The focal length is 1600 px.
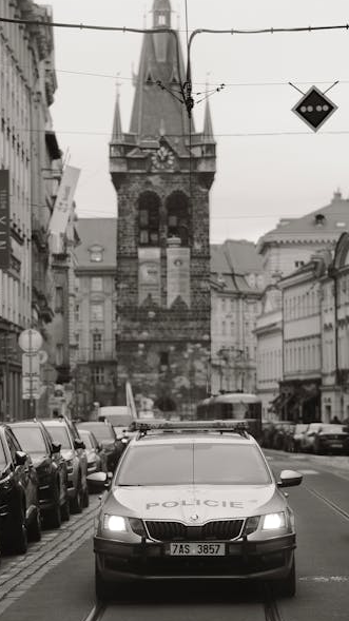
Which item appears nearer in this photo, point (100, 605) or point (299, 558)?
point (100, 605)

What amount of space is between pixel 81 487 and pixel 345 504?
5.00 meters

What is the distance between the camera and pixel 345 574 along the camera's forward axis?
53.3 ft

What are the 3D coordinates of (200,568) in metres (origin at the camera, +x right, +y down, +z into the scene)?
(0.22, 2.20, 13.66)

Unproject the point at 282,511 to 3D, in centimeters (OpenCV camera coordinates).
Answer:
(94, 176, 1404)

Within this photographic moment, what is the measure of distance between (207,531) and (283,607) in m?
0.90

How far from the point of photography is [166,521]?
1365 cm

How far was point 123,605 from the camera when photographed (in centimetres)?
1374

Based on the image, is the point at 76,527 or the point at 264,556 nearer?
the point at 264,556

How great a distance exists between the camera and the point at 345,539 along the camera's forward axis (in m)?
21.2

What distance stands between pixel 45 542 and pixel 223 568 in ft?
27.3

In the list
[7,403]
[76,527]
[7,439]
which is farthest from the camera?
[7,403]

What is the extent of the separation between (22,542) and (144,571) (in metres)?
5.94

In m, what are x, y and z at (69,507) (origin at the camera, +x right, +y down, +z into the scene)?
(-1.80, 3.37, 27.50)

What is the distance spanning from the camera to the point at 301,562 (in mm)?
17644

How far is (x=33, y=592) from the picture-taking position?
590 inches

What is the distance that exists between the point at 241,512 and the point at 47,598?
200cm

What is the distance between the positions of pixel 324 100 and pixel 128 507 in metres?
13.2

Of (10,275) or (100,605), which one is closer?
(100,605)

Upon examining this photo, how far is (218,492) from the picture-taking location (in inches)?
565

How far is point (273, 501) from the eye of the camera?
1418 centimetres

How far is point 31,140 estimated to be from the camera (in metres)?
79.9

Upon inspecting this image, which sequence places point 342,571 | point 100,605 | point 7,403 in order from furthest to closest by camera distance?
point 7,403, point 342,571, point 100,605
